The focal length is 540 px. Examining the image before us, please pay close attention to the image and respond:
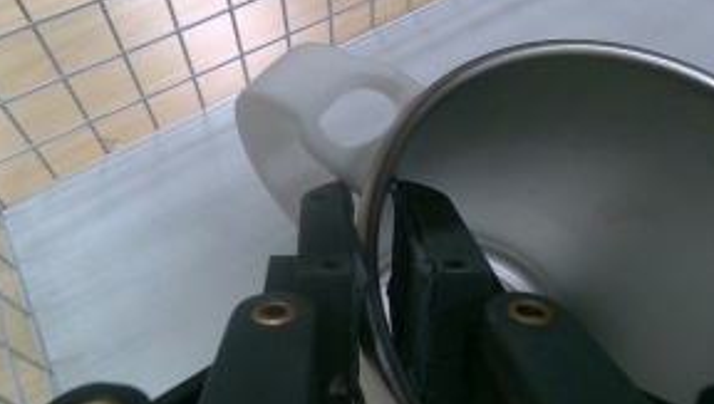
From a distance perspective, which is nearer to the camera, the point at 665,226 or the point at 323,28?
the point at 665,226

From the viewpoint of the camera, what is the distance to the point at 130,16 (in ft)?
1.043

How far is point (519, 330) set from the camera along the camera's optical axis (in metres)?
0.064

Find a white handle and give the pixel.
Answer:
[316, 120]

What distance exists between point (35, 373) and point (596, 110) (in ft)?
0.685

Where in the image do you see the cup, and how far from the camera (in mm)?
[616, 204], 138 mm

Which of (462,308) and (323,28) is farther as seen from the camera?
(323,28)

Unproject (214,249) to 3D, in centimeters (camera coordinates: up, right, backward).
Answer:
(-1.9, -5.7, -21.2)

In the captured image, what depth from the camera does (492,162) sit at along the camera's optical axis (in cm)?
14.1

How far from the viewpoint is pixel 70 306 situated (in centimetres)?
19.8

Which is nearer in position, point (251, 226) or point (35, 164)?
point (251, 226)

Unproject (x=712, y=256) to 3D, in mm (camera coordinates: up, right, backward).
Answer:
(-11, 75, -118)

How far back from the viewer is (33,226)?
8.58 inches

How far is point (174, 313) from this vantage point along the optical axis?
0.645ft

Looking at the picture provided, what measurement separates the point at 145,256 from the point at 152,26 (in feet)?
0.548

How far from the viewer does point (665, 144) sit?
0.393 ft

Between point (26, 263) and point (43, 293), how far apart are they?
0.018m

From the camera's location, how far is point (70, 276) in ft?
0.673

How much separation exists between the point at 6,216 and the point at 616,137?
0.231 metres
